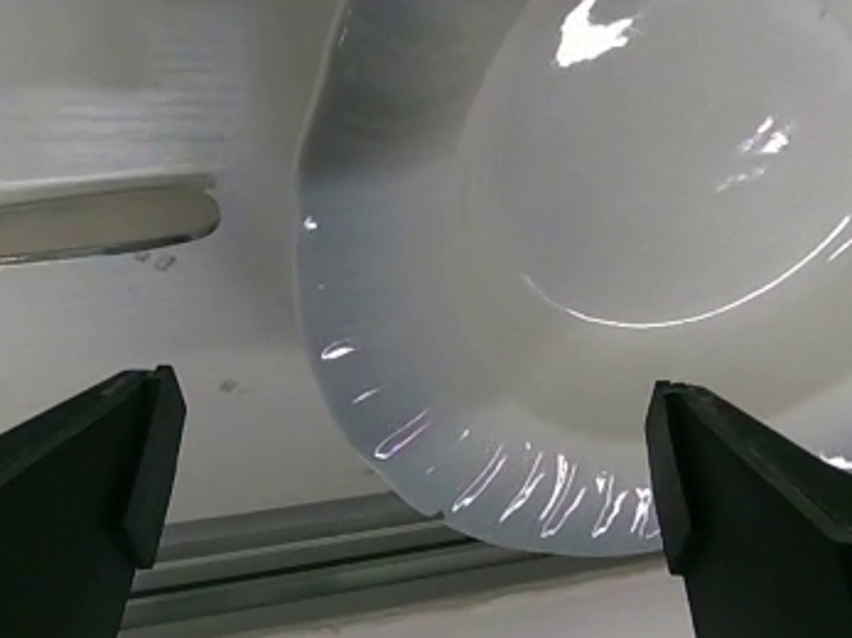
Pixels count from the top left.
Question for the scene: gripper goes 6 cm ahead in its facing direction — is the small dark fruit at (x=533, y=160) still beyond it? I don't see any small dark fruit in this image.
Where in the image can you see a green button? I don't see the green button anywhere in the frame.
